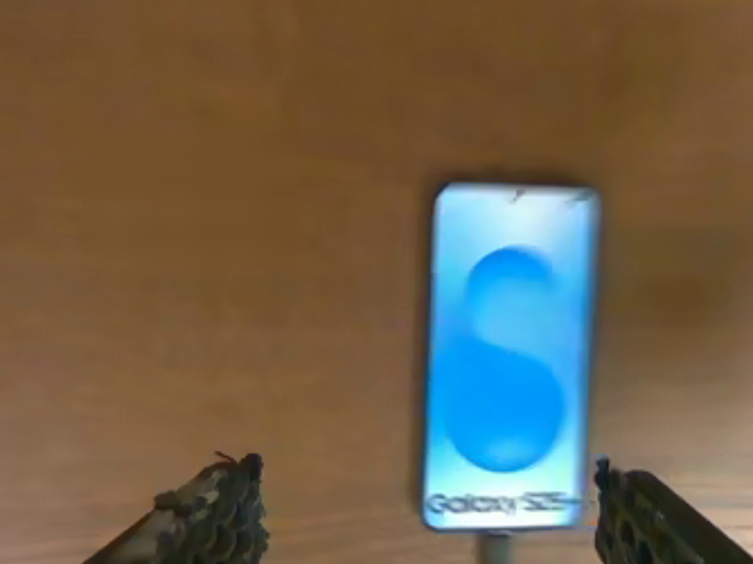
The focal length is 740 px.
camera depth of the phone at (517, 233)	13 inches
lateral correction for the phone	right
